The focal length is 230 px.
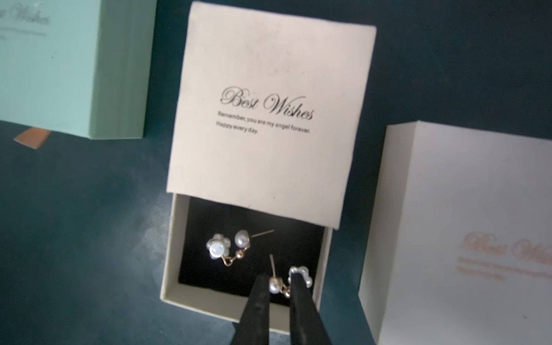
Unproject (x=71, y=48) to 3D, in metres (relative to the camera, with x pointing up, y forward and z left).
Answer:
(0.056, 0.106, 0.100)

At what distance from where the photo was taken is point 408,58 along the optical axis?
5.10 inches

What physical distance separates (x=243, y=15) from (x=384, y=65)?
0.08m

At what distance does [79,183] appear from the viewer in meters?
0.15

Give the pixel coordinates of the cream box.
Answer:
[270,80]

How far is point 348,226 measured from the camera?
0.464 feet

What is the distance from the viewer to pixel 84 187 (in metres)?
0.15

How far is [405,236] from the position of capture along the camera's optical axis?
0.328 ft

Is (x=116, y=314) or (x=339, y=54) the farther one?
(x=116, y=314)

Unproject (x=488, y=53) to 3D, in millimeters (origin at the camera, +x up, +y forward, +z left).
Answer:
(61, 126, -116)

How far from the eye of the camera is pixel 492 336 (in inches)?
4.03

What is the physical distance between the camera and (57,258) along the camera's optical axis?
16.1 centimetres

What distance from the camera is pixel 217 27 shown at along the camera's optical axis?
9.9 centimetres

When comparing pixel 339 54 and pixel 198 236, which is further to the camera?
pixel 198 236

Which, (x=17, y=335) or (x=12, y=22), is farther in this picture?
(x=17, y=335)

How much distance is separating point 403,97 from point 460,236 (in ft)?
0.24

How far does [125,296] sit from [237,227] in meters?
0.10

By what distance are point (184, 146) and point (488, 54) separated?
0.17m
